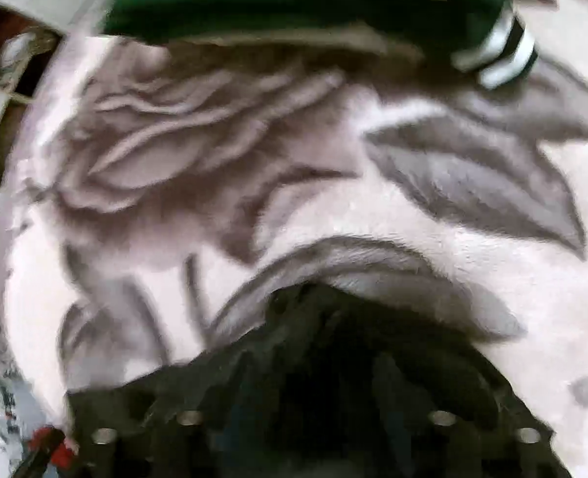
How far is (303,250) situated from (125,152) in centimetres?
25.4

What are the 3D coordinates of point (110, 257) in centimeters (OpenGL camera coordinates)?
(-21.0, -1.4, -29.9)

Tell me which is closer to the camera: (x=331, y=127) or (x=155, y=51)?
(x=331, y=127)

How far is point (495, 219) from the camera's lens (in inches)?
7.40

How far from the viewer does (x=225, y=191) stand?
10.02 inches

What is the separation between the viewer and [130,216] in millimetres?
291

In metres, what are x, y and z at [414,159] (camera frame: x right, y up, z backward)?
(0.090, 0.063, -0.212)

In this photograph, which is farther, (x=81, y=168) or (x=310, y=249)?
(x=81, y=168)

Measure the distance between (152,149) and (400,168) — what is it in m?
0.251

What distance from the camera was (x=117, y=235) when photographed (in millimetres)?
297

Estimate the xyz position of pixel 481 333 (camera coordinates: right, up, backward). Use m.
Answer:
(0.136, -0.065, -0.180)

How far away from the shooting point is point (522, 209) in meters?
0.182

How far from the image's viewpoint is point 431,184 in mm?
206

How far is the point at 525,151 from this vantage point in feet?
0.609

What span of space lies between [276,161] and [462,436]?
228mm

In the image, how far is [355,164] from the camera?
225mm

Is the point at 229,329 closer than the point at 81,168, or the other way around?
the point at 229,329

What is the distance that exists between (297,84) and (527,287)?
10.07 inches

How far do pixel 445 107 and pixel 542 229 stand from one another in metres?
0.126

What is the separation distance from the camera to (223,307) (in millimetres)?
244

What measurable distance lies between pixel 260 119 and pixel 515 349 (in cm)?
28.4
